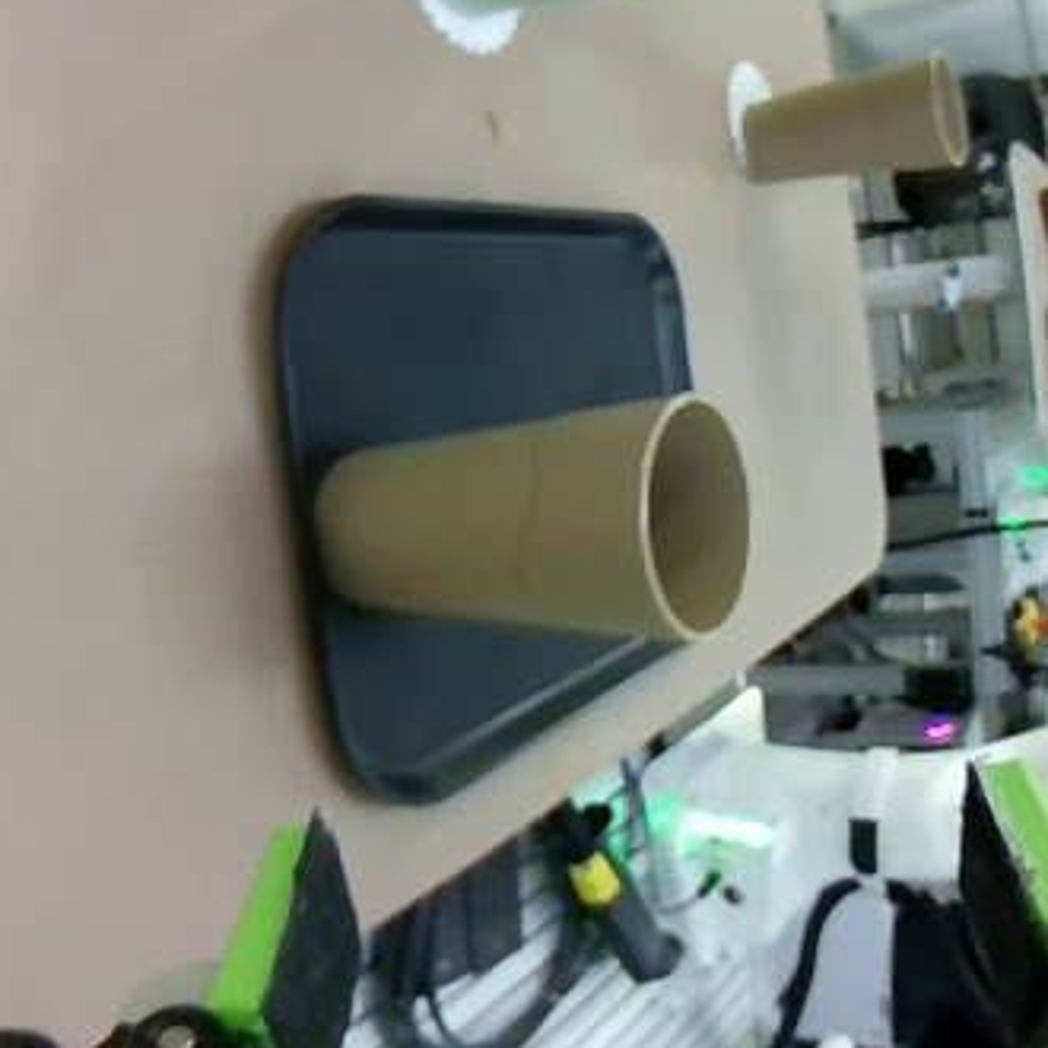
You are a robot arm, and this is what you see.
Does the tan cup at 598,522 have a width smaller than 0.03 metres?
No

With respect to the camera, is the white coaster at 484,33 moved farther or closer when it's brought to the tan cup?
closer

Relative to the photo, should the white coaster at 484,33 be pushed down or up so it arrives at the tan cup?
down

